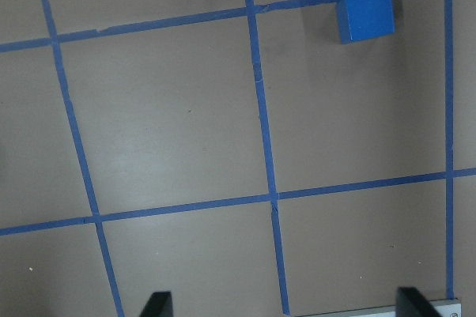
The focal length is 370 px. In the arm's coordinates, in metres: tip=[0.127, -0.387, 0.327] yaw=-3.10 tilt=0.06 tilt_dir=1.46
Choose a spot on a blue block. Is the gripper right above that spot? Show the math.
Blue block: pixel (364, 11)
Going straight down, the gripper lands at: (266, 165)
Gap right in the image ≈ 0.108 m
Gap up in the image ≈ 0.178 m
Image right, in the arm's axes = (cos(yaw), sin(yaw)) = (cos(-3.10), sin(-3.10)) = (-0.999, -0.042)
Image up, in the arm's axes = (-sin(yaw), cos(yaw)) = (0.042, -0.999)
Move = gap right × image right + gap up × image up = 0.108 × (-0.999, -0.042) + 0.178 × (0.042, -0.999) = (-0.100, -0.182) m
Goal = tip + move = (0.127, -0.387) + (-0.100, -0.182) = (0.027, -0.569) m
Length of the move = √((-0.100)² + (-0.182)²) = 0.208 m
Lined up (within 0.02 m)? 0.208 ≥ 0.02, so no
